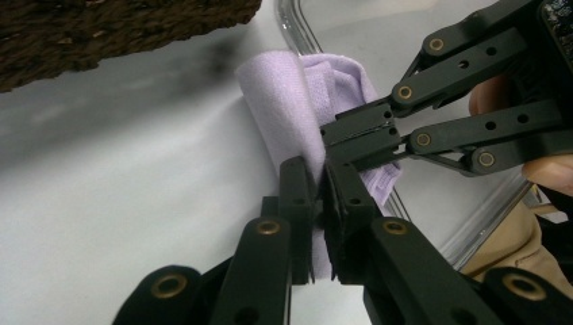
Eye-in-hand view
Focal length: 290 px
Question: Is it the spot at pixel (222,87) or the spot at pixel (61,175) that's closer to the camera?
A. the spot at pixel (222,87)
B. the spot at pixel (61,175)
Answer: B

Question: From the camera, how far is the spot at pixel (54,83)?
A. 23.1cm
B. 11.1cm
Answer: B

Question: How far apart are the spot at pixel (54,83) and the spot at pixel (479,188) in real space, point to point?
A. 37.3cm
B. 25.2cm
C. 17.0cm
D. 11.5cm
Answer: B

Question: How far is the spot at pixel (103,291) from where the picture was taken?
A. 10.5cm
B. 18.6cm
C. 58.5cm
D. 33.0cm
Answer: A

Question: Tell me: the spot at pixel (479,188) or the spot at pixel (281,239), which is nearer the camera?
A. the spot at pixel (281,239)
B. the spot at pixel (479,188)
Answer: A

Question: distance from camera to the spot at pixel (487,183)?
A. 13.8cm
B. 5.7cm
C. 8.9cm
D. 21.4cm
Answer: D

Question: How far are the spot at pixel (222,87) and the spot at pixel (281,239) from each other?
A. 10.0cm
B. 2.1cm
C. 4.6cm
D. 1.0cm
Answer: A

